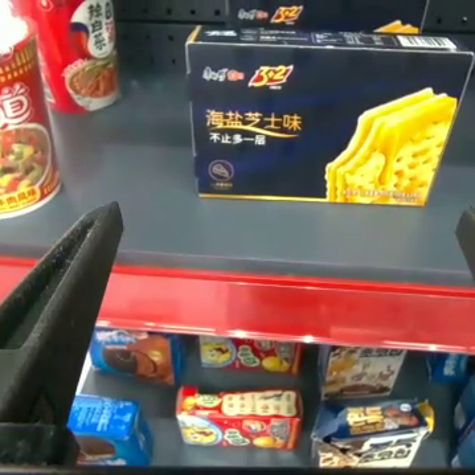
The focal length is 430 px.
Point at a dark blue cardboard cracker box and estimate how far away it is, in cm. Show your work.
Position in the image: (324, 107)
Edge pixels: (324, 202), (330, 34)
Apparent size = sqrt((330 - 324)^2 + (202 - 34)^2) = 168 px
Actual size: about 10.0 cm
Distance = focal length * actual size / apparent size = 430 * 10.0 / 168 = 25.6 cm
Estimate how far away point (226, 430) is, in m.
0.51
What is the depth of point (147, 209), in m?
0.27
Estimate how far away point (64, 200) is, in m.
0.28
